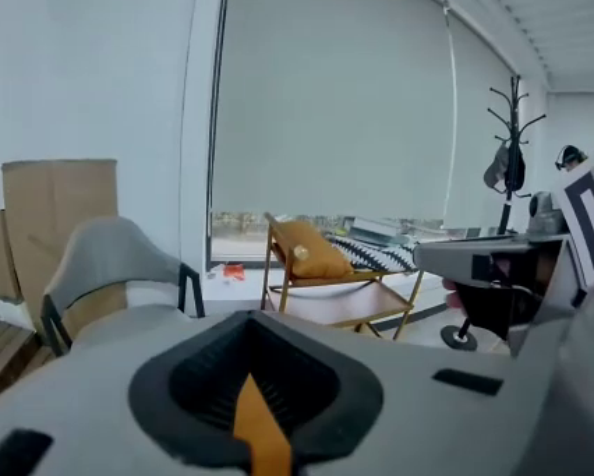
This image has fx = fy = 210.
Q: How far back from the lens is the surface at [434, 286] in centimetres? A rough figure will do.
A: 152
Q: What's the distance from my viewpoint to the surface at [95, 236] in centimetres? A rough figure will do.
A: 56
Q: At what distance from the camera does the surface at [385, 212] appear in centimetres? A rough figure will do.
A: 137
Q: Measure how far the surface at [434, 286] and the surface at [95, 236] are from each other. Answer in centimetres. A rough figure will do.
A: 205
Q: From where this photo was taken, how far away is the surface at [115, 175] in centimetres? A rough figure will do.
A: 60
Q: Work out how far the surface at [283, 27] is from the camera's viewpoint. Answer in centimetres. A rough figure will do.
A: 78
